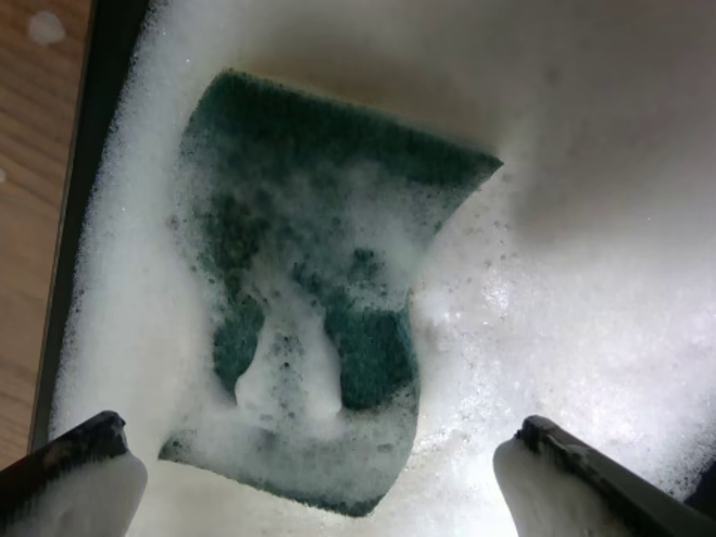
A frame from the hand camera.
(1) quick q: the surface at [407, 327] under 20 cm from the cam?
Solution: yes
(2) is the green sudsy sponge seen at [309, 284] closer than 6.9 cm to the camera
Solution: no
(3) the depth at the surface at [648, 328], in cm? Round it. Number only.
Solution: 13
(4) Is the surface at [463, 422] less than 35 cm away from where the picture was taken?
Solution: yes
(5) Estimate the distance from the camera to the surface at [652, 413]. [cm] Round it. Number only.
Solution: 14
